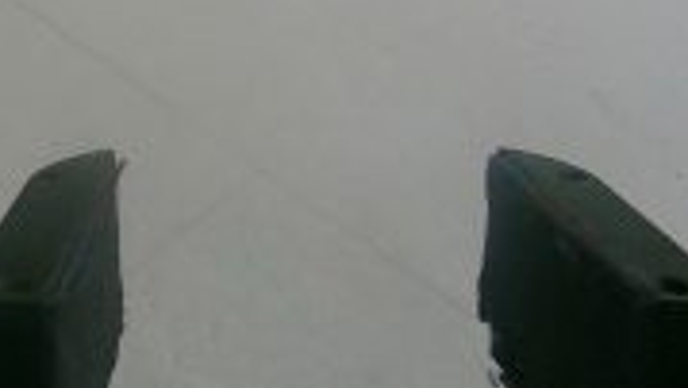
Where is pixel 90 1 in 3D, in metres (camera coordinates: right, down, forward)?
(-0.071, -0.054, 0.224)

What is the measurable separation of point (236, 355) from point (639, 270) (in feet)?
0.32

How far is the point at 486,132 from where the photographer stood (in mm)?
216

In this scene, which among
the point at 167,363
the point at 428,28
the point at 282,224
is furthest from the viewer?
the point at 428,28

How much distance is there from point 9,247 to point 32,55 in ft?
0.47

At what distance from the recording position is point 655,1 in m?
0.27

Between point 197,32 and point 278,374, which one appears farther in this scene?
point 197,32

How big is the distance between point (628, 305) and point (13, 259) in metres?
0.05

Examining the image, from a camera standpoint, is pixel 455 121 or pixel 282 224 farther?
pixel 455 121

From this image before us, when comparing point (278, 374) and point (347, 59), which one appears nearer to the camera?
point (278, 374)

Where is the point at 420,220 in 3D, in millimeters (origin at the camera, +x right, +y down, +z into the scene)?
(16, 6, 191)

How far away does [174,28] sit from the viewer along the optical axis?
0.730 feet

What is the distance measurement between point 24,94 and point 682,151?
0.541 feet

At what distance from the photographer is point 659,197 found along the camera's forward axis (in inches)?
8.26

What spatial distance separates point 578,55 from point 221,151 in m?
0.11

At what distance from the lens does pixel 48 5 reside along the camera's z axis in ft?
0.72

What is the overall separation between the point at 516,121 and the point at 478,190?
2.9cm

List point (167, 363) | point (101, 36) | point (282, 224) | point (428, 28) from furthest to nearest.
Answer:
point (428, 28)
point (101, 36)
point (282, 224)
point (167, 363)

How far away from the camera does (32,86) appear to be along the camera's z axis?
19.8 centimetres

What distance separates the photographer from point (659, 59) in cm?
24.9

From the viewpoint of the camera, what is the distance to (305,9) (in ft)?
0.78

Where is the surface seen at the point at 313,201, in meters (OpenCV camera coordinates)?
(-0.007, 0.002, 0.190)

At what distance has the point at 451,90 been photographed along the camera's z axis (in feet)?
0.74
